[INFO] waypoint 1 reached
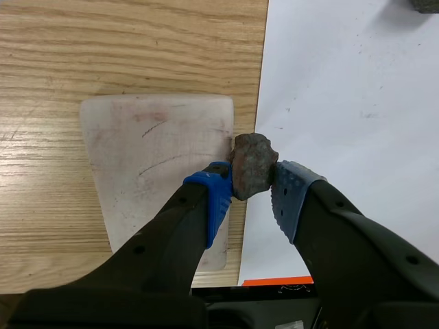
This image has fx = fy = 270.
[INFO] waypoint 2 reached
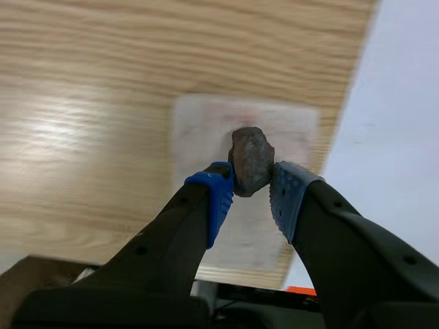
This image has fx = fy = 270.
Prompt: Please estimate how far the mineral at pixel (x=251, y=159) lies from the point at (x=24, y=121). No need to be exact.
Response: 4 inches

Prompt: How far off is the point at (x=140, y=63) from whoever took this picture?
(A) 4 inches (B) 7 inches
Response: A

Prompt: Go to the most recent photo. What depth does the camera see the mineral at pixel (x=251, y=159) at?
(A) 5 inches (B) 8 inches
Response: A

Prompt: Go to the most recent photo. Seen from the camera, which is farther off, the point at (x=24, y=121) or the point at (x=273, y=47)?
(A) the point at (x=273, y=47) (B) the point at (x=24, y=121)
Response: B

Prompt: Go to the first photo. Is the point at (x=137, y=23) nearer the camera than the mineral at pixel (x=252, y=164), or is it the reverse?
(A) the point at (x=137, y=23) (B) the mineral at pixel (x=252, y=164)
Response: A

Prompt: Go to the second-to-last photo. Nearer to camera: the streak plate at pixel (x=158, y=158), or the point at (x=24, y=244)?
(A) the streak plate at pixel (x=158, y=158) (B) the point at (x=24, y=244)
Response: A

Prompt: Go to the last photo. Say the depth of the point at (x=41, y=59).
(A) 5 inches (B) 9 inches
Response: A

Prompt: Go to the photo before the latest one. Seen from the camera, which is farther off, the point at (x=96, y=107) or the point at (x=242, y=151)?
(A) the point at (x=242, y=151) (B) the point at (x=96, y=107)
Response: A

